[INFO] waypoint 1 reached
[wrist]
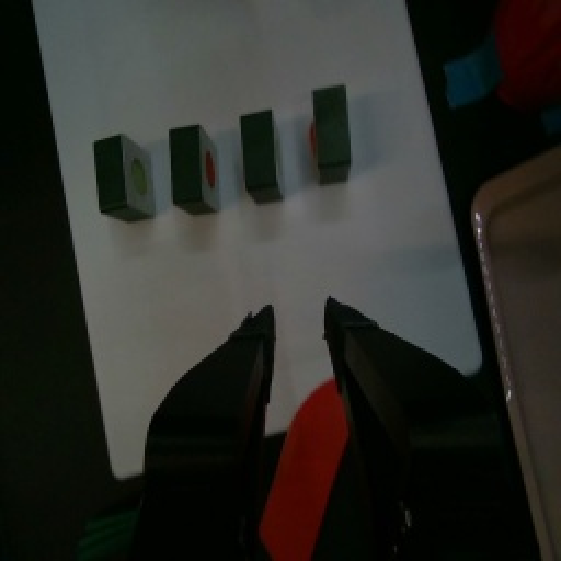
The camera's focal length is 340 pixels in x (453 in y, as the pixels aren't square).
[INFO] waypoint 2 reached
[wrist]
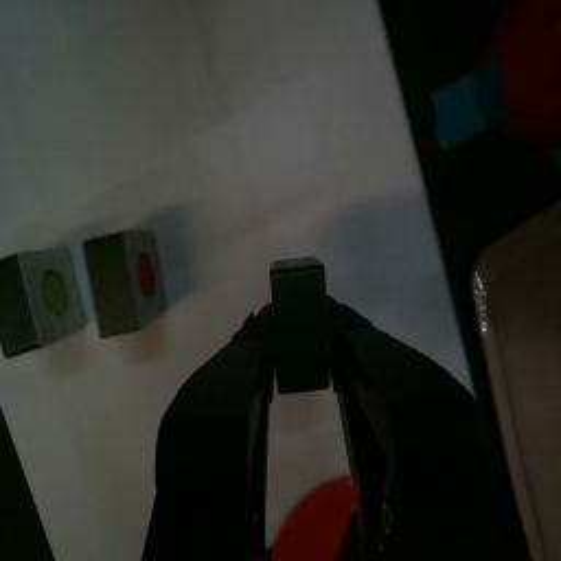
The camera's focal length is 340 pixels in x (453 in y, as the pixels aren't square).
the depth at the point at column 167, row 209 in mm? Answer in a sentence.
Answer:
The point at column 167, row 209 is at a depth of 189 mm.
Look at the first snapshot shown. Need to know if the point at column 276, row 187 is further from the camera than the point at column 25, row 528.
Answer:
No.
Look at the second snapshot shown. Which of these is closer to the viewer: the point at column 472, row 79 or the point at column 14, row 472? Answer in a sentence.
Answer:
Looking at the point at column 472, row 79 and the point at column 14, row 472, what sits nearer the lens is the point at column 472, row 79.
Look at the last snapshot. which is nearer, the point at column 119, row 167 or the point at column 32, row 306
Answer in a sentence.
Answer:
When the point at column 119, row 167 and the point at column 32, row 306 are compared by distance to the camera, the closer is the point at column 32, row 306.
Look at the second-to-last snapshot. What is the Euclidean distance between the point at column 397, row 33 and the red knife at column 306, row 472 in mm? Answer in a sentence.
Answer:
Measured point to point, the point at column 397, row 33 and the red knife at column 306, row 472 are 235 mm apart.
